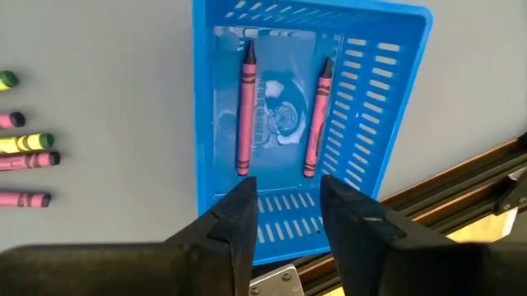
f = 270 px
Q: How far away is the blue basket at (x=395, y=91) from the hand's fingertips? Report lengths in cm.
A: Looks like 9 centimetres.
